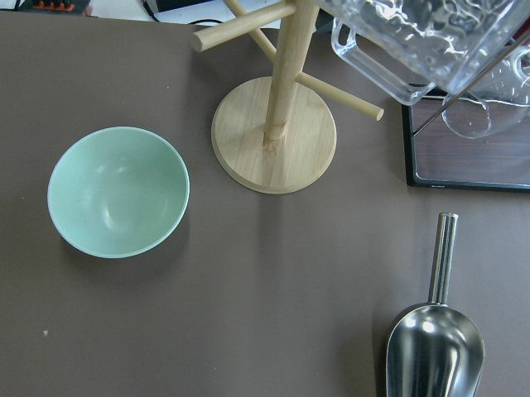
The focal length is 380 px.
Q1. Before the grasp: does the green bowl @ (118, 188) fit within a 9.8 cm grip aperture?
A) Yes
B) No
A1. B) No

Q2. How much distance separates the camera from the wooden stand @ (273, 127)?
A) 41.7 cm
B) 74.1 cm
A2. A) 41.7 cm

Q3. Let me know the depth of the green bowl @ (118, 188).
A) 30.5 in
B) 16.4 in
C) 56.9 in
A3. B) 16.4 in

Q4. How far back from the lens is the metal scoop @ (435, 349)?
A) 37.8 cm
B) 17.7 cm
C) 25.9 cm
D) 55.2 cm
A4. A) 37.8 cm

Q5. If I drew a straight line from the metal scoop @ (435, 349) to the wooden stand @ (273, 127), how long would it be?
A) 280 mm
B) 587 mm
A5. A) 280 mm

